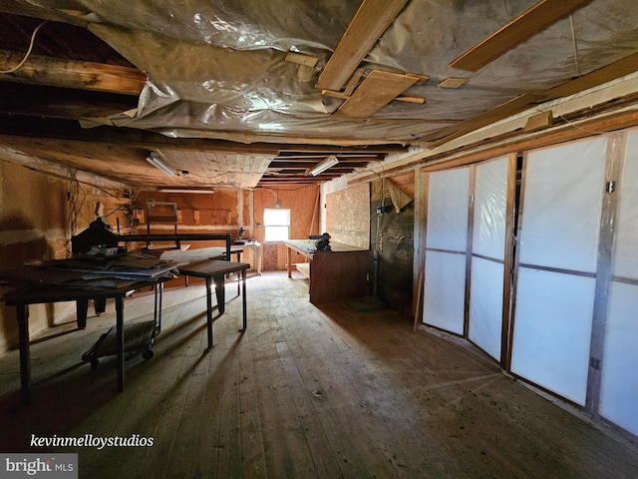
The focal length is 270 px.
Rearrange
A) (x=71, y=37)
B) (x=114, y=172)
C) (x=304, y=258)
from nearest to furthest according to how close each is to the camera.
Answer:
(x=71, y=37) → (x=114, y=172) → (x=304, y=258)

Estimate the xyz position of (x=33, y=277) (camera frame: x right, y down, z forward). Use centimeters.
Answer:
(-211, 28, 197)

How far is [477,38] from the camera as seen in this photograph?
1.17 m

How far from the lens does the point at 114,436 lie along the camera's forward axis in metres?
1.68

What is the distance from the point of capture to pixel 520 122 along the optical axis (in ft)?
7.18

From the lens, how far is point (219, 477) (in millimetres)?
1420

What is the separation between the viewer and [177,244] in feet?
15.4

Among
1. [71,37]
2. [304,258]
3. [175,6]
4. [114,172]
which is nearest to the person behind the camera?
[175,6]

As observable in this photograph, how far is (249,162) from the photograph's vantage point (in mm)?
3650

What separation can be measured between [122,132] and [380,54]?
2.45m

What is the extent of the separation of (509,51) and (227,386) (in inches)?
111

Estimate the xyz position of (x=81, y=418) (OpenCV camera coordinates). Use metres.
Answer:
(-1.63, 1.22, 1.82)

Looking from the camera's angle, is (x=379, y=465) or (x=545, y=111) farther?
(x=545, y=111)

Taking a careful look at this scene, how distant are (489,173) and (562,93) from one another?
2.90ft

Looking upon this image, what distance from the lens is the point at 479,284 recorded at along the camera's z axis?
276cm

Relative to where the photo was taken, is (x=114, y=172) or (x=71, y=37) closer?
(x=71, y=37)

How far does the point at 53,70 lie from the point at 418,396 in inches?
123

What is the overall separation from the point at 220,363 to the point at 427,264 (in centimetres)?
259

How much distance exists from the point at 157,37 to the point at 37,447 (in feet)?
7.89

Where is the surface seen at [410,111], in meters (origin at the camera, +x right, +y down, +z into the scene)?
(0.67, -0.95, 1.97)

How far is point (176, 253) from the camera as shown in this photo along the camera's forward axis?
12.3 ft

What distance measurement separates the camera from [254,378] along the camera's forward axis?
230 centimetres

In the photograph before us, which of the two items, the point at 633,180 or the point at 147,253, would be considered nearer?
the point at 633,180
